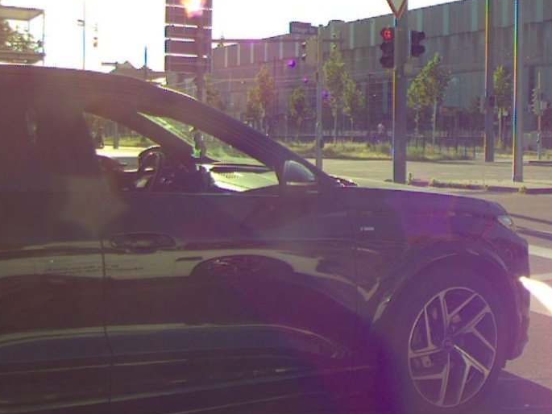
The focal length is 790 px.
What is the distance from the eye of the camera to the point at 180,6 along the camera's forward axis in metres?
32.9

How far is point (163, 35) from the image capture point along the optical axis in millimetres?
32705

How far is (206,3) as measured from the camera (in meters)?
33.2

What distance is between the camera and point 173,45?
3293 centimetres

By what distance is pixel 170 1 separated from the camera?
107ft

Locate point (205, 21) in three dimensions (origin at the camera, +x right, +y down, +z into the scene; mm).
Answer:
(-2913, -7489, 33167)

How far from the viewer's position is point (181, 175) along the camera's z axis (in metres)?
4.91

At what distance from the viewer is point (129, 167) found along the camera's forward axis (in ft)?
15.9

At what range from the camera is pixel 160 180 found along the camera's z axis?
4.92 m

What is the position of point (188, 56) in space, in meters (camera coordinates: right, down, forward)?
(-3.58, -6.02, 33.07)

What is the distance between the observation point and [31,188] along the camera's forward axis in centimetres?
311

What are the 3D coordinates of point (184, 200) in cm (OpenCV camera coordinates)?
(-47, -4, 429)
